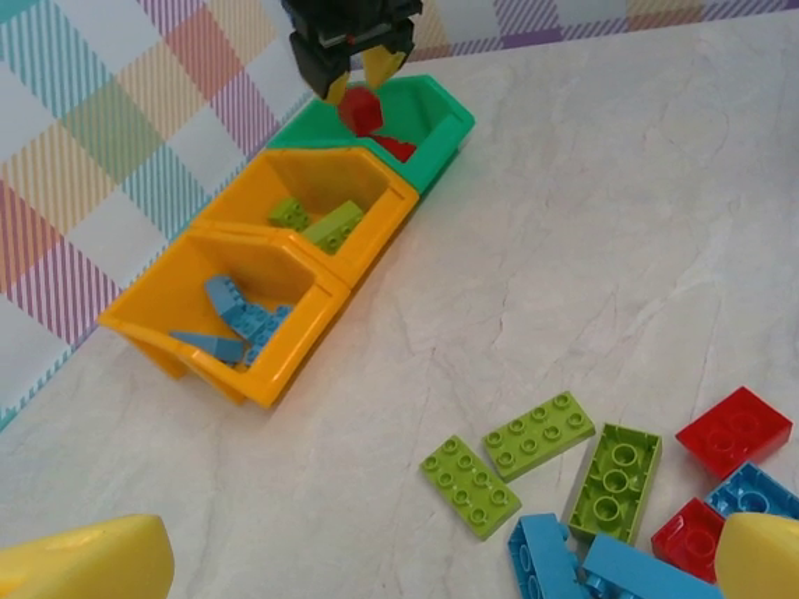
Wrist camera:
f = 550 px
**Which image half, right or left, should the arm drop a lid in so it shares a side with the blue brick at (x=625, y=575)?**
Right.

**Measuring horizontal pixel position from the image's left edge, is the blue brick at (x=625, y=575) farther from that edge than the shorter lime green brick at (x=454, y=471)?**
Yes.

